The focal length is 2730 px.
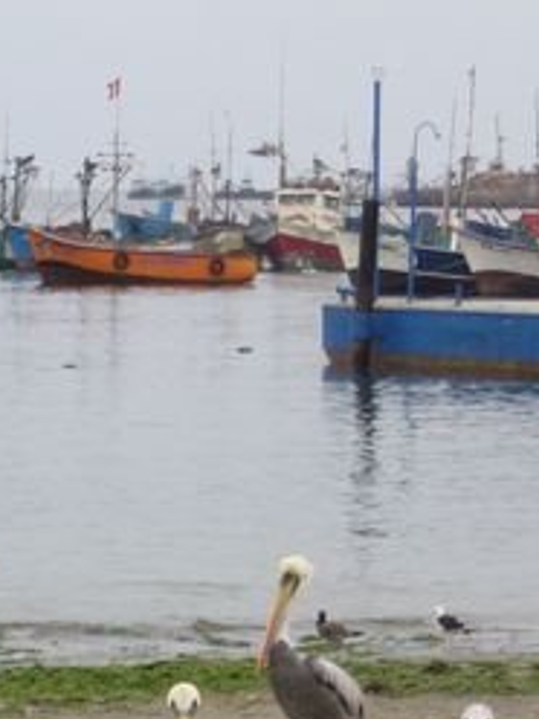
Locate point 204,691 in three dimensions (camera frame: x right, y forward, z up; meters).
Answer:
(-0.38, 15.94, -1.95)

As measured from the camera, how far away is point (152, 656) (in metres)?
19.8

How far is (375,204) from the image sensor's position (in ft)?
181

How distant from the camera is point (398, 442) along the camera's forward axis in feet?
144

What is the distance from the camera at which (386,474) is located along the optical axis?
38.7 metres

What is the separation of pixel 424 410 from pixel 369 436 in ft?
16.8

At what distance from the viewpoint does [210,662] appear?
17.8m

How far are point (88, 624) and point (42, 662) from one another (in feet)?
9.33

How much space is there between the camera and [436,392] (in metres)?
54.5

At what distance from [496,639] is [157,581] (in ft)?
17.5

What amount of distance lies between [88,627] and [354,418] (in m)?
27.3

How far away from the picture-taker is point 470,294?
7893cm

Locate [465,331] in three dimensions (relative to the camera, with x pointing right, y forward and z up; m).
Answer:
(4.12, 57.89, 0.57)

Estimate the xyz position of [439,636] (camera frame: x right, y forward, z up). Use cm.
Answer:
(132, 2117, -215)

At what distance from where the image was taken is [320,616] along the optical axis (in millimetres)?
20879

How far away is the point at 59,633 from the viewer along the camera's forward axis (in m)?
21.5
